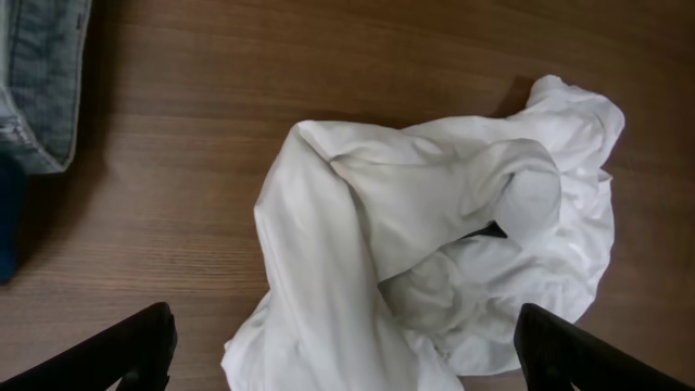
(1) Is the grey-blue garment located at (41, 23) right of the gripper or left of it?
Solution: Should be left.
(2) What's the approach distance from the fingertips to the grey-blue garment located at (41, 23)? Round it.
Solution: The grey-blue garment located at (41, 23): 0.18 m.
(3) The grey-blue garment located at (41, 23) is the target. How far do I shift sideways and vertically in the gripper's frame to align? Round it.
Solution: Shift 0.20 m to the left and 0.07 m up.
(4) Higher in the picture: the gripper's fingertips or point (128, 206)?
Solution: In the picture, point (128, 206) appears higher than the gripper's fingertips.
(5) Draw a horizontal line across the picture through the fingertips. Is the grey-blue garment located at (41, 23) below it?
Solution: No.
